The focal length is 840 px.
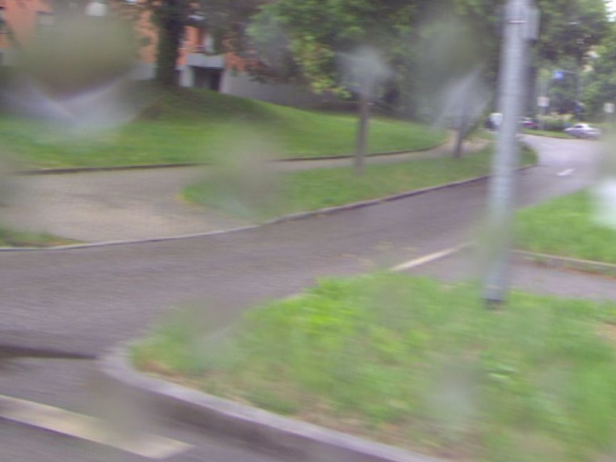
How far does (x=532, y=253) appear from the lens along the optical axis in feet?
36.5

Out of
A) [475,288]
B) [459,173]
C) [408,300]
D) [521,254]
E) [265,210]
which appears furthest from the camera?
[459,173]

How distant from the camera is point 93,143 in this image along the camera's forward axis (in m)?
22.5

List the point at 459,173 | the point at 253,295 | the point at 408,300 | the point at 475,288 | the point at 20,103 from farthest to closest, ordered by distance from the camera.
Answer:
the point at 20,103
the point at 459,173
the point at 253,295
the point at 475,288
the point at 408,300

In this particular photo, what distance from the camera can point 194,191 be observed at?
53.0 ft

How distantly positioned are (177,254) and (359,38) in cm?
921

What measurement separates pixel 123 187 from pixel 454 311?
11084 mm

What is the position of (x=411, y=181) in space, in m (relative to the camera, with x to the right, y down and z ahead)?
(2.60, -1.19, 21.05)

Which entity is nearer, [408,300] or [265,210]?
[408,300]

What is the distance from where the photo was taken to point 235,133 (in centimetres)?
3034

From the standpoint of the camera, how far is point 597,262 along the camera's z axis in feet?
34.5

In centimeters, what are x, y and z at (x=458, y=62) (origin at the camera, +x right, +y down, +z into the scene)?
(454, -495, 2521)

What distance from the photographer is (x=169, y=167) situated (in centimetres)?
2040

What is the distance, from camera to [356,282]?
26.5 feet

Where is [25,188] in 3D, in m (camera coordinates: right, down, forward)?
(-4.54, -0.72, 15.49)

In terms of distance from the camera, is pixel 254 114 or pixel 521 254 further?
pixel 254 114

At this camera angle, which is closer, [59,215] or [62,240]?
[62,240]

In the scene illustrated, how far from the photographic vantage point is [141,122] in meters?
29.6

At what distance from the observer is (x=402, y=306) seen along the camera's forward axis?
21.0 feet

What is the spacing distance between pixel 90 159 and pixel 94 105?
42.9ft

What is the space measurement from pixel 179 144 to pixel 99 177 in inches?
285

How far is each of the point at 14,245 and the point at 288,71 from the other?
2510cm

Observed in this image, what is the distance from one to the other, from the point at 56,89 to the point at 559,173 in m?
17.6
